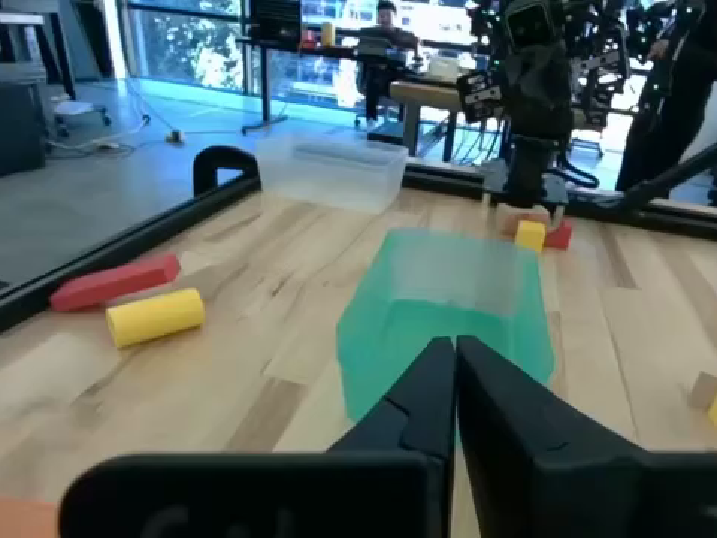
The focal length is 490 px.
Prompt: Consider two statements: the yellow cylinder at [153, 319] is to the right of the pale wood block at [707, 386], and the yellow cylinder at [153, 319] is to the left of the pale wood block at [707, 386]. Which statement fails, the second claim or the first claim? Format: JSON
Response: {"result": "the first claim"}

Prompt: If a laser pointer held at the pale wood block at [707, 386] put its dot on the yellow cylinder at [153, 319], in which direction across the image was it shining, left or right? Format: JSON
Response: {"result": "left"}

